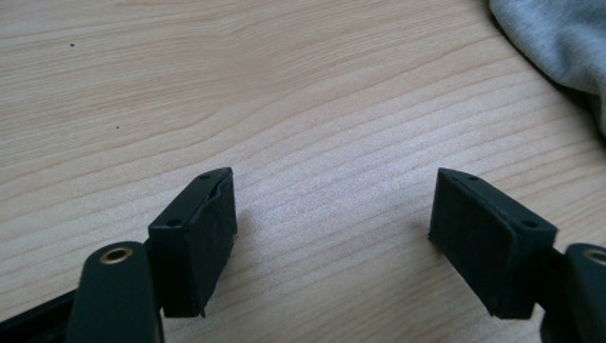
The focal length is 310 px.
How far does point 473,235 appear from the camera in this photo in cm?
7.3

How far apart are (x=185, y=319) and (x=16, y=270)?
59mm

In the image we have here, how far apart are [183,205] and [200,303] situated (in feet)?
0.072

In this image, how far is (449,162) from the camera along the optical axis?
0.119m

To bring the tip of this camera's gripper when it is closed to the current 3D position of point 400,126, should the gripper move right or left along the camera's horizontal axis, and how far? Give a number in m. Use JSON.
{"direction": "right", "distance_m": 0.031}

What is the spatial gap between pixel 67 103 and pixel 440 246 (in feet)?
0.527

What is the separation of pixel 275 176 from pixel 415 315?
6.5 cm

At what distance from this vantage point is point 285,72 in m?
0.144

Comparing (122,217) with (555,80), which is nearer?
(122,217)

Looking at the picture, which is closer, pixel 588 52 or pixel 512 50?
pixel 588 52

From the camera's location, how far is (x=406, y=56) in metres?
0.148

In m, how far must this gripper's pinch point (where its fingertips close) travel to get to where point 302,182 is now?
0.011

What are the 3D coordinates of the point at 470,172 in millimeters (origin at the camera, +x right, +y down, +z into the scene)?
(63, 0, 117)

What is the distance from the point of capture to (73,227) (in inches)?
4.21

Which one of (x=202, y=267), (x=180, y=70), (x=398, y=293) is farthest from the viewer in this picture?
(x=180, y=70)

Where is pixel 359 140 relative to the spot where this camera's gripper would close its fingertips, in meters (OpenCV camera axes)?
(0.013, -0.020, 0.011)

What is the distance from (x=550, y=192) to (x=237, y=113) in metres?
0.124

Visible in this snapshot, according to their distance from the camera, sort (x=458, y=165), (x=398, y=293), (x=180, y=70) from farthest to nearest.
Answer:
(x=180, y=70) → (x=458, y=165) → (x=398, y=293)

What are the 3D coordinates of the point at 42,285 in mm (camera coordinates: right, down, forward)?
(-83, 36, 98)

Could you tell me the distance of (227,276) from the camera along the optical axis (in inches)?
3.90

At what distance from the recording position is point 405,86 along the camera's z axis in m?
0.139

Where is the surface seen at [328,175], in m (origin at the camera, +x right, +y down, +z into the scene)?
(0.009, 0.001, 0.117)

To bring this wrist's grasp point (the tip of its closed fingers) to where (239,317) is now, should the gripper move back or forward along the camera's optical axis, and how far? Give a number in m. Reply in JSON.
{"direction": "back", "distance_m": 0.020}

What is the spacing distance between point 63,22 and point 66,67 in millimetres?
37

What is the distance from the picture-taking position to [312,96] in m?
0.136

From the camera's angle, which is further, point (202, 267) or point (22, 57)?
point (22, 57)

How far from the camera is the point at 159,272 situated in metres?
0.064
